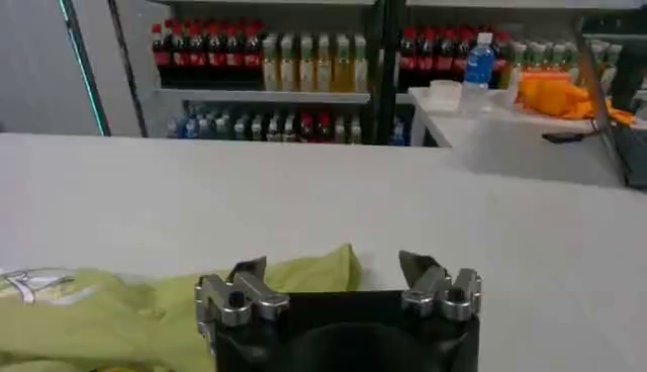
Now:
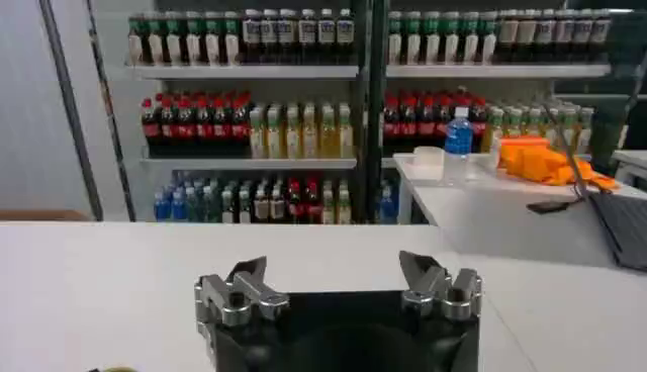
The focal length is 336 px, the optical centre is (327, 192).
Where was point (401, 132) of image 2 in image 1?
[418, 67]
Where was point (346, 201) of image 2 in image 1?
[358, 137]
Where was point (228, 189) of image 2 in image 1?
[241, 122]
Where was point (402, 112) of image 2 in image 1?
[420, 45]
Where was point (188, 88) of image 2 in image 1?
[197, 15]
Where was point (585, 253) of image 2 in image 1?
[596, 176]
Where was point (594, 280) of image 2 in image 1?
[602, 197]
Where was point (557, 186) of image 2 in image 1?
[574, 120]
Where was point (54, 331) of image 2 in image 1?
[100, 219]
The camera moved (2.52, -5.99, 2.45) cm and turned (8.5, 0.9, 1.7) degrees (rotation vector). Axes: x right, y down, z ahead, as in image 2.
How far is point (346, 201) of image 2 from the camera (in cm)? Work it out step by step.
Same point in image 1: (358, 137)
Lens distortion: small
With the camera's turn undone = (358, 137) rotated by (-8.5, -0.9, -1.7) degrees = (351, 187)
Shift in y = 187 - 201 = -14 px
Pixels from centre = 187 - 192 = -5 px
Depth = (focal length × move down - pixels from centre × move ahead) / shift = (336 × (-5.99) - (-5) × 2.45) / (-14) = (-2012.64 - (-12.25)) / (-14) = -2000.39 / (-14) = 142.9 cm
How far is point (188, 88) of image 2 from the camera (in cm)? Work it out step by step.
Same point in image 1: (197, 15)
Lens distortion: small
With the camera's turn undone = (197, 15) rotated by (-8.5, -0.9, -1.7) degrees = (195, 77)
Shift in y = 77 - 88 = -11 px
Pixels from centre = 77 - 192 = -115 px
Depth = (focal length × move down - pixels from centre × move ahead) / shift = (336 × (-5.99) - (-115) × 2.45) / (-11) = (-2012.64 - (-281.75)) / (-11) = -1730.89 / (-11) = 157.4 cm
